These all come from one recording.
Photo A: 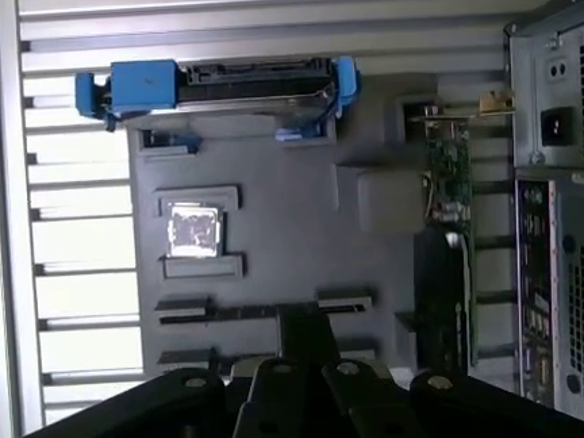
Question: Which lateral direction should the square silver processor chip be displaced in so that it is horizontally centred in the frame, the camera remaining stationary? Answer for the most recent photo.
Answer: right

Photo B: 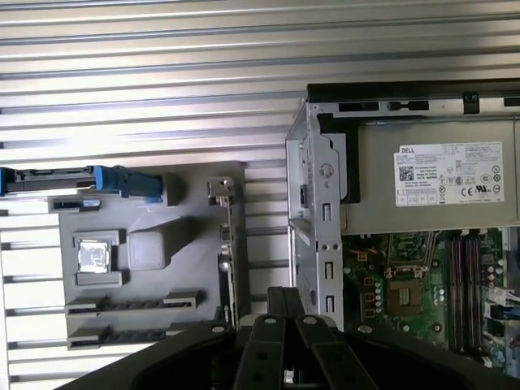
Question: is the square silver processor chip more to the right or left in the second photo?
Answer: left

